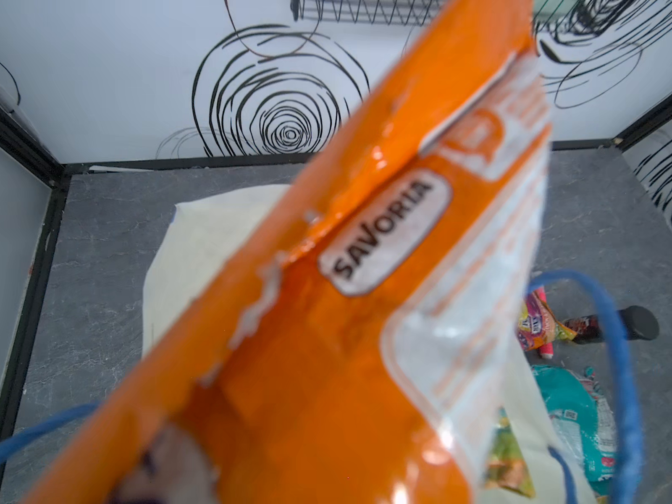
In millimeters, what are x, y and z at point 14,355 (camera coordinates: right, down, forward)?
(-474, 142, 376)

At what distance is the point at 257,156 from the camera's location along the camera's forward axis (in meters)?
0.542

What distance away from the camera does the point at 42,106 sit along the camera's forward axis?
402mm

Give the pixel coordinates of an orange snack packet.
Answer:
(349, 305)

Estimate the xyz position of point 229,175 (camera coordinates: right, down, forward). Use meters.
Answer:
(-0.194, -0.128, 0.497)

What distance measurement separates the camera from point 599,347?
1.583 feet

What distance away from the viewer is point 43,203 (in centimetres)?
46.2

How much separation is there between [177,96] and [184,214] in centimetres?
37.7

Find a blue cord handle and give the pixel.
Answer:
(620,393)

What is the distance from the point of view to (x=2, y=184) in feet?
1.290

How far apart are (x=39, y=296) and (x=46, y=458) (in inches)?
8.25

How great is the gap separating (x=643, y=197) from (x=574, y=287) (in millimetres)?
287

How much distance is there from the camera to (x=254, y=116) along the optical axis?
1.596 ft

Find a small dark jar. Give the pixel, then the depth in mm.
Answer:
(587, 329), 435 mm

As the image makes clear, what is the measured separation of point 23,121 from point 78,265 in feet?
0.778

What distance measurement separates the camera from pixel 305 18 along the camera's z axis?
0.379 m

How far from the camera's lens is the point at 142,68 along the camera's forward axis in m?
0.387

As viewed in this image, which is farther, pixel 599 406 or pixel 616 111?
pixel 616 111

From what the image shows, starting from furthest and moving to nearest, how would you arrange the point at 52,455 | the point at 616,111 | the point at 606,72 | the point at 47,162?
the point at 616,111 → the point at 606,72 → the point at 47,162 → the point at 52,455

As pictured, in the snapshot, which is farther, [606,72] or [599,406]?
[606,72]
